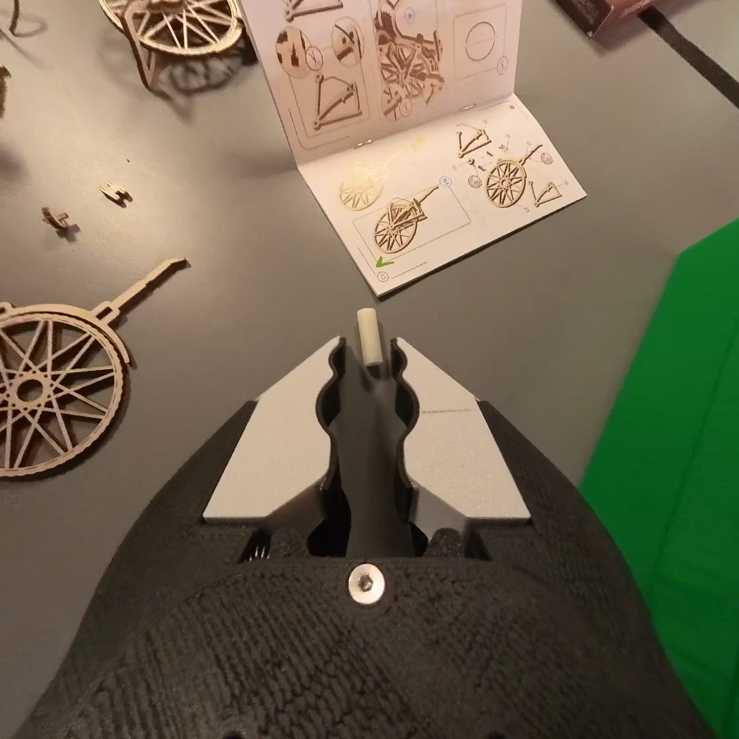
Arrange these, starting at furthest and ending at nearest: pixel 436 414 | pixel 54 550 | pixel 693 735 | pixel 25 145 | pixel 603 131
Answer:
pixel 603 131
pixel 25 145
pixel 54 550
pixel 436 414
pixel 693 735

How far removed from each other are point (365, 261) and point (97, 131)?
15.0 centimetres

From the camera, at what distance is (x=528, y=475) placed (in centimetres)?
7.2

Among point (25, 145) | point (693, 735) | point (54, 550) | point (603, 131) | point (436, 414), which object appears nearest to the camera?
point (693, 735)

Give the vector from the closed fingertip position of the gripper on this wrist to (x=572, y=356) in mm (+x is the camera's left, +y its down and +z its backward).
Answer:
(-116, 6, -24)

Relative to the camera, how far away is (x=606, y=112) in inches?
8.81

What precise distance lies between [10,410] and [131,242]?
0.09m

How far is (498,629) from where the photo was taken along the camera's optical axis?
0.04 meters

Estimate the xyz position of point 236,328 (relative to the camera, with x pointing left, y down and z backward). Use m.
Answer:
(0.064, -0.020, -0.149)

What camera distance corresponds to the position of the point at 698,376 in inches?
5.31

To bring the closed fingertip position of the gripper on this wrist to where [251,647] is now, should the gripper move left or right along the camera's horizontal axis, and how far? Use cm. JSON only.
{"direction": "left", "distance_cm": 1.6}

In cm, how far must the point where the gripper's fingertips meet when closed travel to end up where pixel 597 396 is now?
13.3

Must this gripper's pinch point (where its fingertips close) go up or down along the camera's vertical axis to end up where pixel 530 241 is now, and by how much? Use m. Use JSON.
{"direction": "up", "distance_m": 0.064}

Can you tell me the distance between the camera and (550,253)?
0.622 ft

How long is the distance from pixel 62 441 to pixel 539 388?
223 mm

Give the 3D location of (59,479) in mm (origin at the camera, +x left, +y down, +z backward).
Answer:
(124, 44, -124)

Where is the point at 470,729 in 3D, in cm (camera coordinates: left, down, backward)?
(-1.2, 4.3, -3.7)

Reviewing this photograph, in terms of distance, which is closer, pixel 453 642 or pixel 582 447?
pixel 453 642

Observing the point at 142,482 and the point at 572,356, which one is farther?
the point at 572,356

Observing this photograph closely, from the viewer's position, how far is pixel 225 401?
141 mm

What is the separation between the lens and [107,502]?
12.5 centimetres

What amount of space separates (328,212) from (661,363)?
0.19 m

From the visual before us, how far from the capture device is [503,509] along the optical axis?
0.07 metres

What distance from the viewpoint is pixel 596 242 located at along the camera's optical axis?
197 millimetres

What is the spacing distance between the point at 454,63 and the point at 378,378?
193 mm

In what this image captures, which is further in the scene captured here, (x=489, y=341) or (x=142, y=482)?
(x=489, y=341)

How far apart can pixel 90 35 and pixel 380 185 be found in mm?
175
